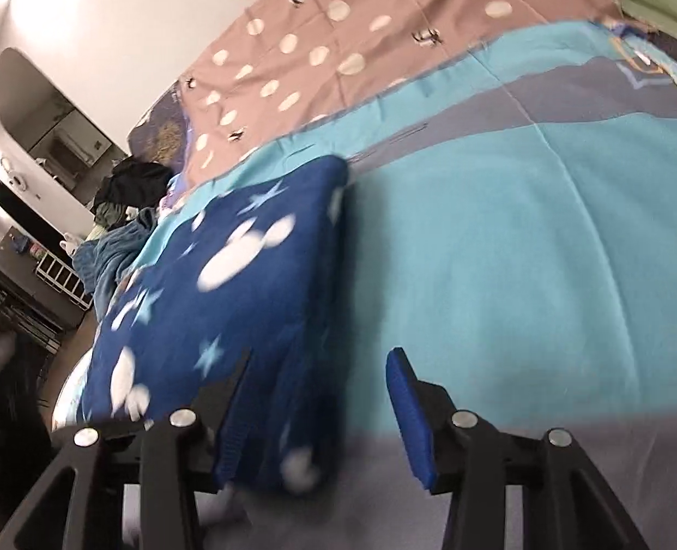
Question: Which is closest to the camera between the spot at pixel column 350, row 224 and the spot at pixel column 180, row 96?
Answer: spot at pixel column 350, row 224

Question: How far is the spot at pixel column 379, row 533 from where the picture was taken in centimeters? Roughly is fine. Number only.
Answer: 12

Question: Of the two, the spot at pixel column 77, row 298 and the spot at pixel column 172, row 357, which one is farther back?
Answer: spot at pixel column 77, row 298

Question: Need depth of the spot at pixel column 307, row 139 from the camera. Give it in centimeters. Roughly is fine. Number only.
Answer: 71

